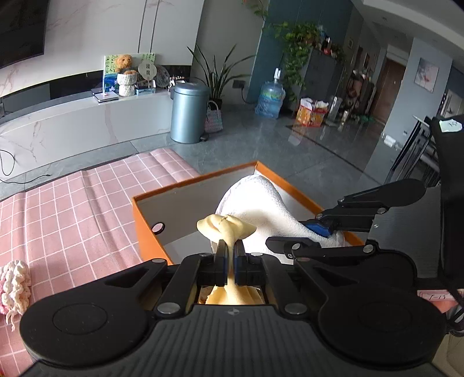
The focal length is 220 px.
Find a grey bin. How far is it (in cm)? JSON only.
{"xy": [188, 112], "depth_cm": 131.8}
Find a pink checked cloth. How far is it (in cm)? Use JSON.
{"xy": [72, 209], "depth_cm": 31.9}
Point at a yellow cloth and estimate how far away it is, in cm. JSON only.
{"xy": [224, 227], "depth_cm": 13.3}
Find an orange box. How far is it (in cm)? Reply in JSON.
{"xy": [151, 231], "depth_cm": 18.6}
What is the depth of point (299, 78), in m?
2.169
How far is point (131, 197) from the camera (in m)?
0.378
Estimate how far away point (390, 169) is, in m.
2.065
